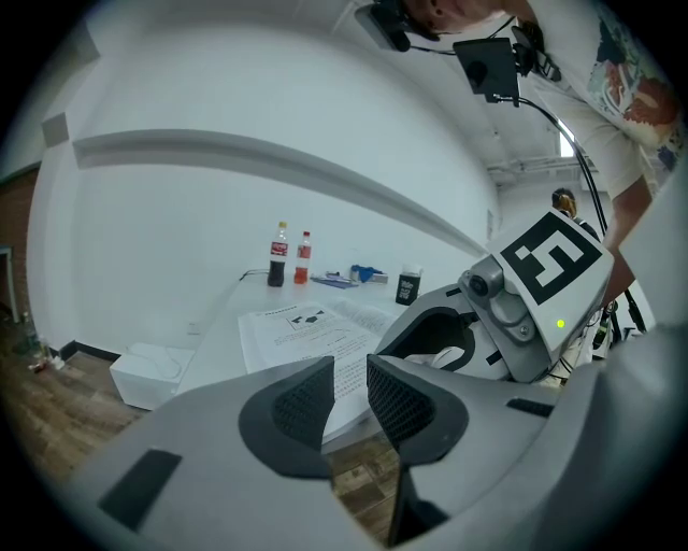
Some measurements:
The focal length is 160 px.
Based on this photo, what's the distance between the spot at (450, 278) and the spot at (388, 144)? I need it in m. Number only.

1.746

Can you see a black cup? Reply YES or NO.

YES

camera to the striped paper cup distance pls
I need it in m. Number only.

not in the image

